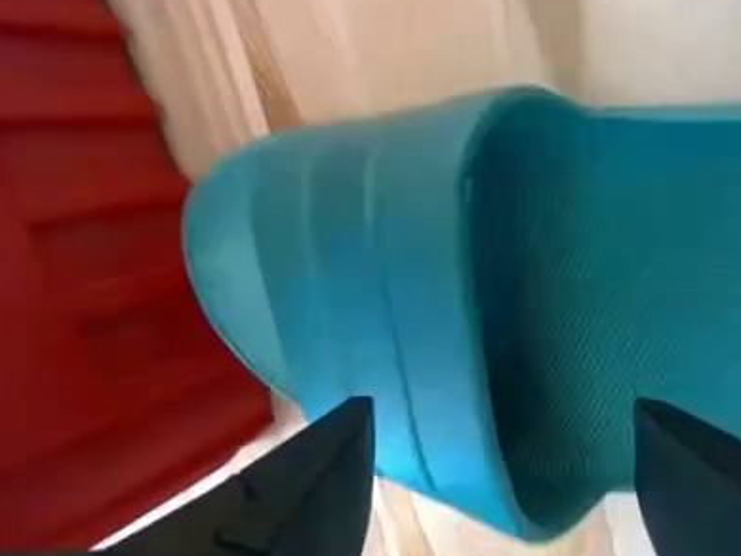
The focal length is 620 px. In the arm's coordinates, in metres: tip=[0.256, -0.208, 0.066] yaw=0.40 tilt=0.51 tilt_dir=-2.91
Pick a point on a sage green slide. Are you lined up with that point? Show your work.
Sage green slide: at (606, 259)
Where the gripper would land: (607, 344)
Error right in the image ≈ -0.002 m
Error up in the image ≈ 0.021 m
Image right, in the arm's axes = (cos(yaw), sin(yaw)) = (cos(0.40), sin(0.40)) = (0.921, 0.389)
Image up, in the arm's axes = (-sin(yaw), cos(yaw)) = (-0.389, 0.921)
Move = error right × image right + error up × image up = -0.002 × (0.921, 0.389) + 0.021 × (-0.389, 0.921) = (-0.010, 0.019) m
Goal = tip + move = (0.256, -0.208) + (-0.010, 0.019) = (0.246, -0.189) m
Distance to move = √((-0.010)² + 0.019²) = 0.021 m
Lined up (within 0.02 m)? 0.021 ≥ 0.02, so no
